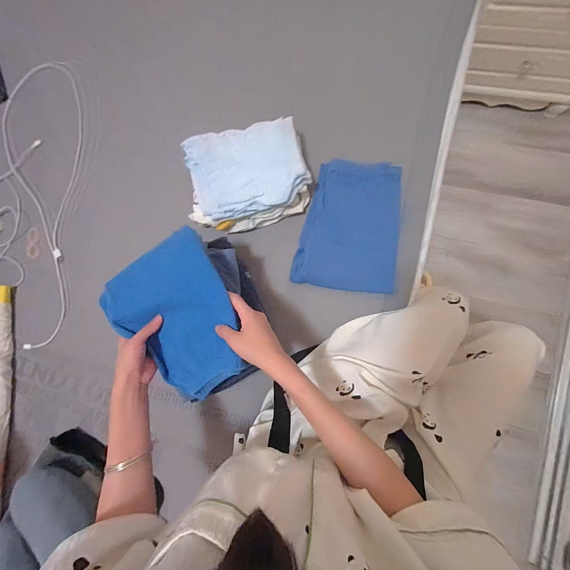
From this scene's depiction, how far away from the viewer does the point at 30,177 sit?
0.66m

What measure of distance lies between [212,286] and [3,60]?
1.00 meters

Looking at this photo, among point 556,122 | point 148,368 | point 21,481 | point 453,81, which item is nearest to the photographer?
point 148,368

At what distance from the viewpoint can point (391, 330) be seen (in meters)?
0.46

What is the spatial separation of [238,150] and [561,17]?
0.91m

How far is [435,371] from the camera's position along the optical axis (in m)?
0.48

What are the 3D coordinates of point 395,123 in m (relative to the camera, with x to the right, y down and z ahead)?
(0.235, -0.344, 0.556)

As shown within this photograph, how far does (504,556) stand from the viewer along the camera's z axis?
234 millimetres

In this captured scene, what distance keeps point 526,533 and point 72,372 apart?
1.42m

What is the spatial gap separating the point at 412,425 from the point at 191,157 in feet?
2.16

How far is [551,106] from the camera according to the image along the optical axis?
0.91 meters

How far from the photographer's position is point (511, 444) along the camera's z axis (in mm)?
902

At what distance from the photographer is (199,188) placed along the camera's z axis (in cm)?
55.5

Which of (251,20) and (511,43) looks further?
(251,20)

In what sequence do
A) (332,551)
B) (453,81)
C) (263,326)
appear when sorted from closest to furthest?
1. (332,551)
2. (263,326)
3. (453,81)

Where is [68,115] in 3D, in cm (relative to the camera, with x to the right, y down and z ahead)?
(-56.2, -44.1, 67.7)

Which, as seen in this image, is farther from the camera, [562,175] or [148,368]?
[562,175]

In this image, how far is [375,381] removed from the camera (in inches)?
16.15

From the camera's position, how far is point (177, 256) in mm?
402

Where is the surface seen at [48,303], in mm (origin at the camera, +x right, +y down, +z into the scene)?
(-604, 46, 666)

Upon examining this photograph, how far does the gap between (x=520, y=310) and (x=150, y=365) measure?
1.21 metres

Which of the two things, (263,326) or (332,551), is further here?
(263,326)

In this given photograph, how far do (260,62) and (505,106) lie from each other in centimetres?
91.7
